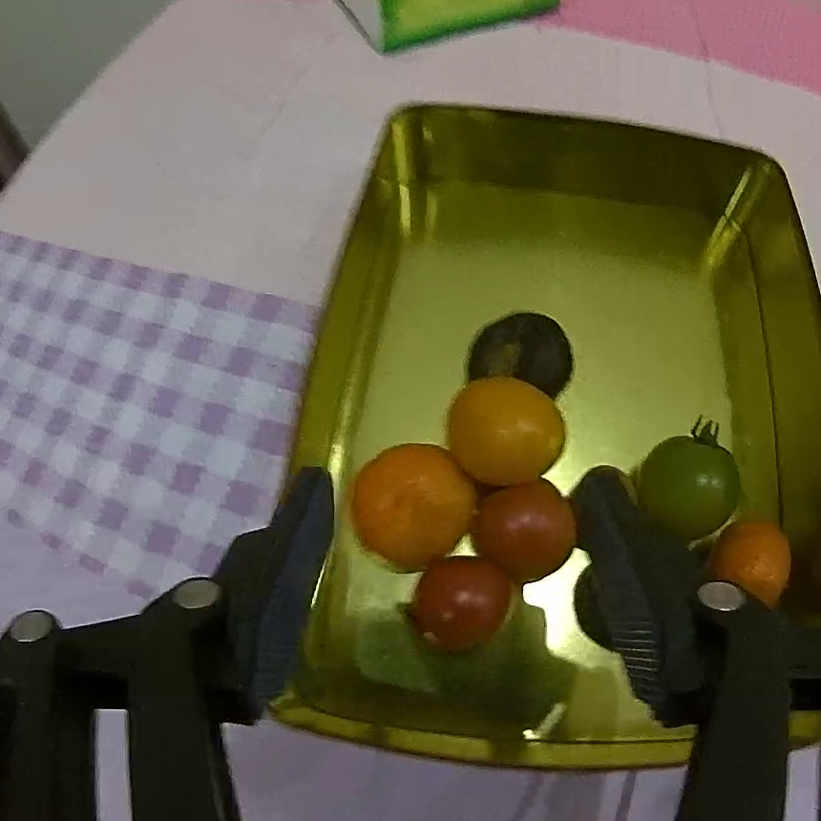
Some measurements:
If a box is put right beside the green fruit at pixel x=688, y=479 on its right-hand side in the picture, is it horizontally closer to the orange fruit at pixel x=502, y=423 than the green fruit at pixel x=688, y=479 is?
no
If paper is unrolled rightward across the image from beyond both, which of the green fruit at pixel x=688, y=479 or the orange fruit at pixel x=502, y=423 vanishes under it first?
the orange fruit
